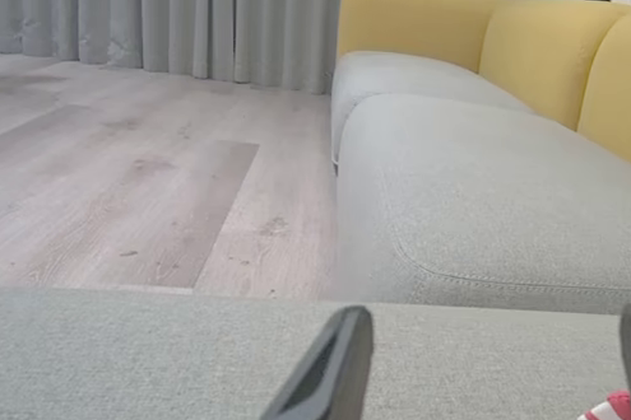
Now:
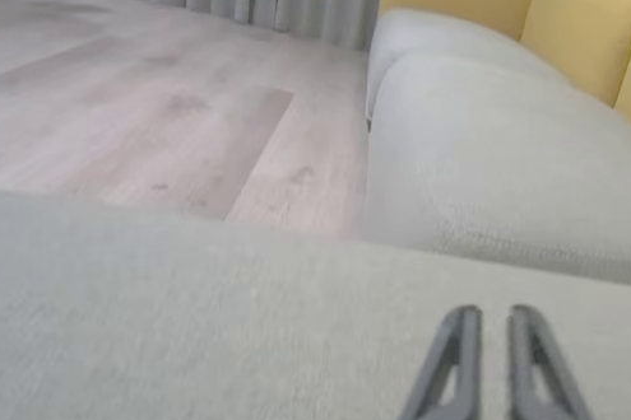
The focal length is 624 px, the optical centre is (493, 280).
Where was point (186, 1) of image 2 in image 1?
[143, 63]
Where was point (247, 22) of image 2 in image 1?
[207, 77]
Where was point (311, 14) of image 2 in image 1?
[270, 64]
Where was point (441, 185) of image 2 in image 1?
[409, 229]
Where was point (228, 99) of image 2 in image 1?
[193, 157]
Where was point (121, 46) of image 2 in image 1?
[81, 114]
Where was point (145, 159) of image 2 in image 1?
[112, 226]
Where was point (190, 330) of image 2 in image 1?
out of view
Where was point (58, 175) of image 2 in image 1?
[23, 251]
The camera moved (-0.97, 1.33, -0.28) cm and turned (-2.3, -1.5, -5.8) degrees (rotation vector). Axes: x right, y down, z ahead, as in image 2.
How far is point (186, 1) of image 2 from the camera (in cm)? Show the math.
In image 1: (143, 63)
Lens distortion: small
Without the rotation = (143, 63) rotated by (2.3, 1.5, 5.8) degrees = (184, 4)
Disparity in y = 4 - 1 = 3 px, too small to triangulate
Estimated depth ≈ 320.3 cm
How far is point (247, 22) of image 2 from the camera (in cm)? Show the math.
In image 1: (207, 77)
Lens distortion: small
Without the rotation = (207, 77) rotated by (2.3, 1.5, 5.8) degrees = (246, 24)
Disparity in y = 24 - 22 = 2 px, too small to triangulate
Estimated depth ≈ 329.4 cm
